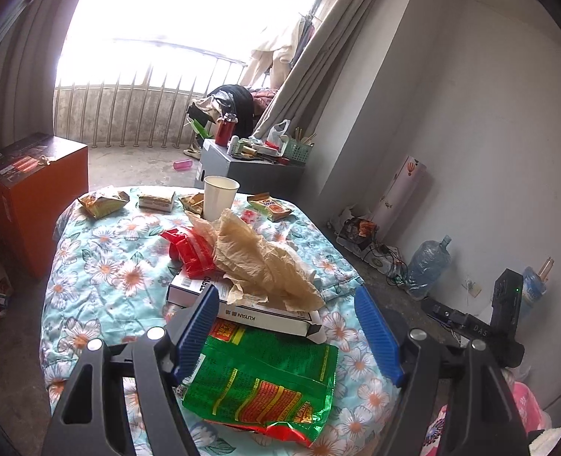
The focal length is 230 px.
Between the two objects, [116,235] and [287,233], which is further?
[287,233]

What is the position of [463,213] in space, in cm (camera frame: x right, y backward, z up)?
(133.3, -127.9, 11.3)

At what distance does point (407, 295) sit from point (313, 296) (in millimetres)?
1453

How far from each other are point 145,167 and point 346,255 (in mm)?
1669

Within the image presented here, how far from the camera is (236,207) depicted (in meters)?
0.549

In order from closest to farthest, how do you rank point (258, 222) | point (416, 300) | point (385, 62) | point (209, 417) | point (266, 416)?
point (209, 417) < point (266, 416) < point (258, 222) < point (385, 62) < point (416, 300)

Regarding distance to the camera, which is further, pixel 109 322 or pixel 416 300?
pixel 416 300

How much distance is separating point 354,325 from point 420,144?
1.669 meters

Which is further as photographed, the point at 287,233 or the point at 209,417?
the point at 287,233

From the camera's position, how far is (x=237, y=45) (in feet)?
5.783

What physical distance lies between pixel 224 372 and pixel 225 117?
1.249m

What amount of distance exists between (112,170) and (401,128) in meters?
2.297

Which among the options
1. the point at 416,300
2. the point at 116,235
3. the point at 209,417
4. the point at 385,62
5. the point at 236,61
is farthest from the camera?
the point at 236,61

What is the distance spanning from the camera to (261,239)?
1.074ft

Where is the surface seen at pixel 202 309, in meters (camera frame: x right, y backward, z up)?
(-0.036, -0.096, -0.037)

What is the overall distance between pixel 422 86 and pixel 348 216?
4.239 ft

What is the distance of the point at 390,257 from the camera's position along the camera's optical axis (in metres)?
1.522

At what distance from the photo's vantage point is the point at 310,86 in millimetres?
1331

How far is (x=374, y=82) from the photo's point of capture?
112.0 centimetres

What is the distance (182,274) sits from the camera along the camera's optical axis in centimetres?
28.0

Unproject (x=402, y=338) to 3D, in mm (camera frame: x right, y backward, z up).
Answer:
(48, -73, -43)

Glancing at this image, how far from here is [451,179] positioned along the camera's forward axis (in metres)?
1.326

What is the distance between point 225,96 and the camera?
4.639 ft
